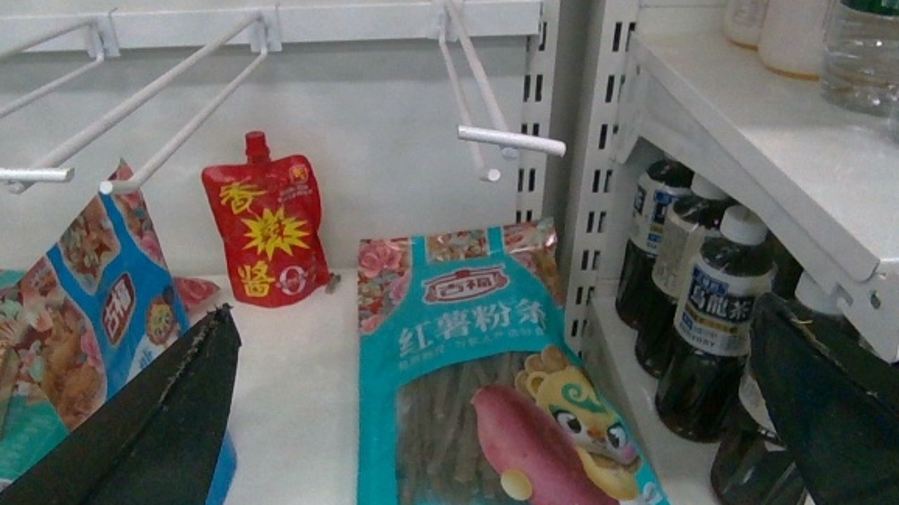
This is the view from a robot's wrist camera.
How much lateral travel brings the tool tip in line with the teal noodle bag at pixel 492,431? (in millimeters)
right by 31 millimeters

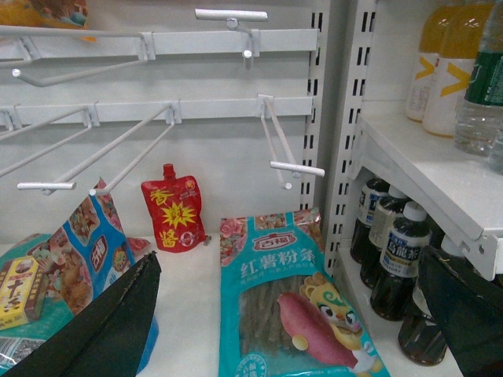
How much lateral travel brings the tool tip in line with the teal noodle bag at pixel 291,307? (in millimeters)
right by 36 millimeters

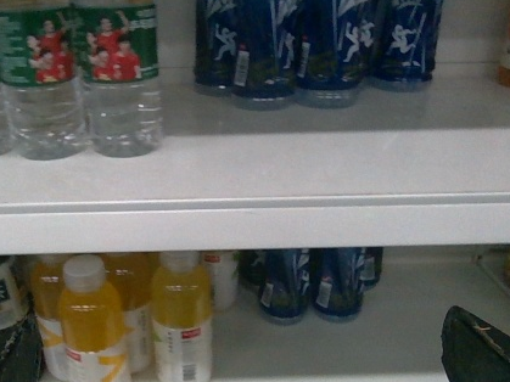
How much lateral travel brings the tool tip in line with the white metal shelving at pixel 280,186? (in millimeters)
right by 56 millimeters

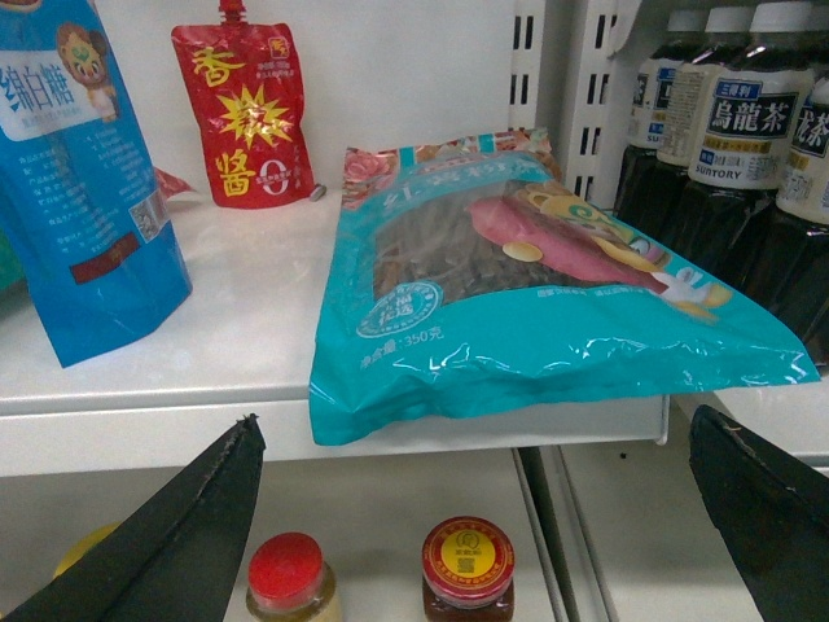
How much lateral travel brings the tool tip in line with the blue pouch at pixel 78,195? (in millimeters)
left by 169 millimeters

